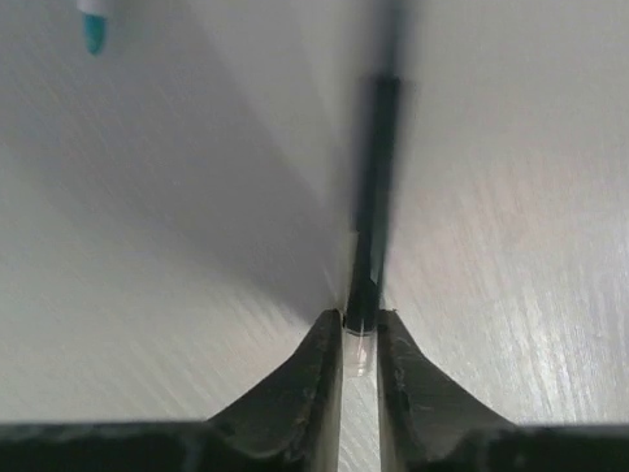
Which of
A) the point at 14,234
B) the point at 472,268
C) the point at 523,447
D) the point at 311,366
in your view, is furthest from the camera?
the point at 472,268

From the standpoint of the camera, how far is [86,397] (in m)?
0.150

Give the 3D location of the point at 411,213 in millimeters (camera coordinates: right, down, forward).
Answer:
(24, -5, 136)

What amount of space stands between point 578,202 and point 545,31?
4.6 centimetres

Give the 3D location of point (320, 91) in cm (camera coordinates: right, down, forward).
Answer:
(0.2, -3.0, 11.8)

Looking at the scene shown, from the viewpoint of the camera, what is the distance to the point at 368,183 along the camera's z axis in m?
0.130

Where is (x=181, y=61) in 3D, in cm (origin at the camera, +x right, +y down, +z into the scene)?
(-2.6, -3.4, 11.3)

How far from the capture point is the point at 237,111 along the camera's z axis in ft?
0.389

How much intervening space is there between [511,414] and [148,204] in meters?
0.132

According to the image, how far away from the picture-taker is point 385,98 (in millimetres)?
121

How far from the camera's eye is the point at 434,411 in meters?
0.079

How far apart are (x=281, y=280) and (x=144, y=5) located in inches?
2.64

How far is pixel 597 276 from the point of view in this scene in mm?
154

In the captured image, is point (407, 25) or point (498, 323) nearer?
point (407, 25)

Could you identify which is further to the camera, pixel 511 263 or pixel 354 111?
pixel 511 263

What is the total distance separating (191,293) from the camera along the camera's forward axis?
139mm

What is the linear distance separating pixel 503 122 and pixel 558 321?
6.8cm

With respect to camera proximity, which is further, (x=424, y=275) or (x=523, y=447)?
(x=424, y=275)

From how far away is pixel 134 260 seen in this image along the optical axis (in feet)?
0.435

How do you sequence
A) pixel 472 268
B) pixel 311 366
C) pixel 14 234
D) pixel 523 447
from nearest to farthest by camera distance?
pixel 523 447, pixel 311 366, pixel 14 234, pixel 472 268

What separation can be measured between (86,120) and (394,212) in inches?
2.74

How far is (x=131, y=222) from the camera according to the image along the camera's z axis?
12.8 centimetres

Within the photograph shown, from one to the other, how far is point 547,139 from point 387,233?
1.76 inches
